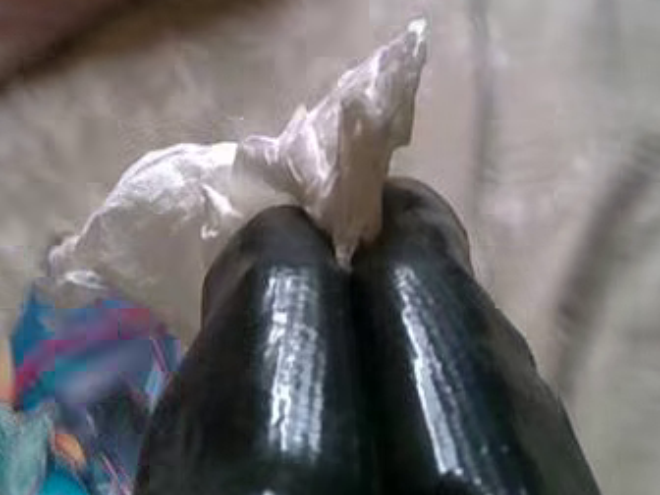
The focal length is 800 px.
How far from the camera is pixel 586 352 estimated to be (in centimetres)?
37.7

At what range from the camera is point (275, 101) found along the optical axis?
478mm

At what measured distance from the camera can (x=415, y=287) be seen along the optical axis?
0.067 metres

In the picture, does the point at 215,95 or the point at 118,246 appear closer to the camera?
the point at 118,246

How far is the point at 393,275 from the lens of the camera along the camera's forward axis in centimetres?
6.9

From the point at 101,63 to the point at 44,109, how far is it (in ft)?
0.159

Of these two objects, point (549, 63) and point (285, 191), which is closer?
point (285, 191)

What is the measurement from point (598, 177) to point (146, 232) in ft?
1.182

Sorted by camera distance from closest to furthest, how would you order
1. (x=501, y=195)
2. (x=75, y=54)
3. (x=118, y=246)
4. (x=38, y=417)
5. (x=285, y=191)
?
(x=285, y=191), (x=118, y=246), (x=38, y=417), (x=501, y=195), (x=75, y=54)

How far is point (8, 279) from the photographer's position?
1.338 feet

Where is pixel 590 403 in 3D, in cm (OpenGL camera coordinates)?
(11.7, -7.0, -36.3)

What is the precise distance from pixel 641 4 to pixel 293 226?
0.513m

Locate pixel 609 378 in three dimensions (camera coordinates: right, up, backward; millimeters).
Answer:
(128, -60, -370)

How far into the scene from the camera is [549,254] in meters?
0.407

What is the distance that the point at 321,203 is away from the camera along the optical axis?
8.3 centimetres

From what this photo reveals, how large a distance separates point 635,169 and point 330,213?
0.398 meters

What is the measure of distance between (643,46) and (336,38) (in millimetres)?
194

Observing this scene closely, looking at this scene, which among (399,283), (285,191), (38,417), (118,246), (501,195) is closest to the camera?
(399,283)

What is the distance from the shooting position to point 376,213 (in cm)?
8.0

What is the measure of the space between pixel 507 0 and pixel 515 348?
500 mm

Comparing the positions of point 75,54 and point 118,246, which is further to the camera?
point 75,54

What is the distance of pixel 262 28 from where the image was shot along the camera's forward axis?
1.690 ft

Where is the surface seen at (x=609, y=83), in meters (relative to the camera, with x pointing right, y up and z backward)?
(0.169, 0.100, -0.479)
